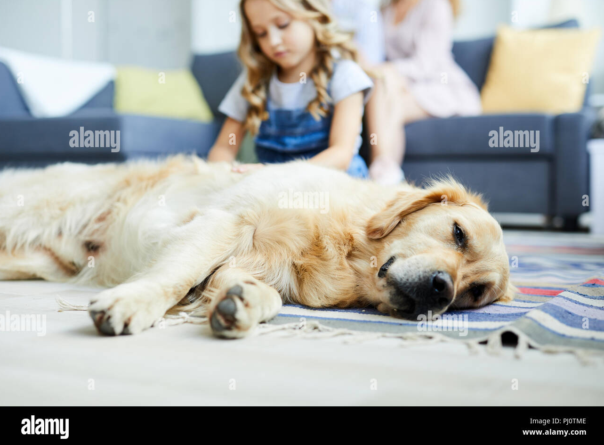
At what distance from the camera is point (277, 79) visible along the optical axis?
9.83 feet

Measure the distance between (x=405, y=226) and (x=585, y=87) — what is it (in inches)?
173

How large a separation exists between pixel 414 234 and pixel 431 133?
3.07 m

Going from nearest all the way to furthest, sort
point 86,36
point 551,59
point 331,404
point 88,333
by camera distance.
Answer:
point 331,404 → point 88,333 → point 551,59 → point 86,36

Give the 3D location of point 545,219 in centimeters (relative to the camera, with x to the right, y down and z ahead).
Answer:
(263, -3, 539)

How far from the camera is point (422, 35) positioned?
15.9 ft

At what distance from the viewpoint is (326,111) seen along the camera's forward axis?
293 cm

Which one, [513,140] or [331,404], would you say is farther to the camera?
[513,140]

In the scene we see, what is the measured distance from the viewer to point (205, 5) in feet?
26.9

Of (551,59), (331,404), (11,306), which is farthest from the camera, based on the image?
(551,59)

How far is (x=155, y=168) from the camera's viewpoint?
221 centimetres

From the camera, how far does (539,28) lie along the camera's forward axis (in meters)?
5.24

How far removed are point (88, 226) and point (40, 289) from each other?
323 mm

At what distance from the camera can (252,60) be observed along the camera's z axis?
295cm

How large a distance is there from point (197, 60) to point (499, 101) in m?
3.45

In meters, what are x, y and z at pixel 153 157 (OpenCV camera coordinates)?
(-1.22, -0.53, 4.11)

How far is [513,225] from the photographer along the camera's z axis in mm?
5387

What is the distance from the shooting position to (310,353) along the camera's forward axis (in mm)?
1148

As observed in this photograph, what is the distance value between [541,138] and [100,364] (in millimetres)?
4124

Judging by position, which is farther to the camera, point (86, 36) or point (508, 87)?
point (86, 36)

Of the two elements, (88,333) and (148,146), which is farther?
(148,146)

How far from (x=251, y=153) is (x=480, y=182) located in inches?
79.7

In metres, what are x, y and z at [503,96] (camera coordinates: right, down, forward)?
(2.04, -1.27, 5.06)
